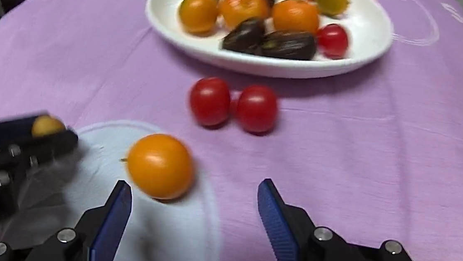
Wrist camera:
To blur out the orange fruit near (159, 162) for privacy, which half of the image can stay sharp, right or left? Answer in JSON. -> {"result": "right"}
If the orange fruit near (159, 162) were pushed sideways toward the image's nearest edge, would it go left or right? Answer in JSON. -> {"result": "left"}
